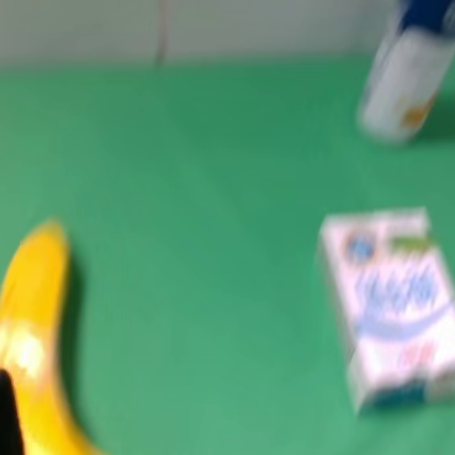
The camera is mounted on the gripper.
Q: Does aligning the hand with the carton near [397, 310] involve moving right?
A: yes
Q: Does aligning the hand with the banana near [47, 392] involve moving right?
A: no
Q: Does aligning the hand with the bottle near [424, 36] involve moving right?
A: yes
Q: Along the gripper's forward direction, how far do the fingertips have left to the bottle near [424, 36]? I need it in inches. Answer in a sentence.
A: In the pointing direction, the distance still to close between the jaws and the bottle near [424, 36] is 13.9 in.
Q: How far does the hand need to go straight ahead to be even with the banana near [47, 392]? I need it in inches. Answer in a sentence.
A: The gripper's remaining advance to be level with the banana near [47, 392] is 7.5 in.
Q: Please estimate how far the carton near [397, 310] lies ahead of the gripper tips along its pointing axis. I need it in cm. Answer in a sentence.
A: Projected onto the approach axis, the distance from the fingertips to the carton near [397, 310] comes to 24.4 cm.
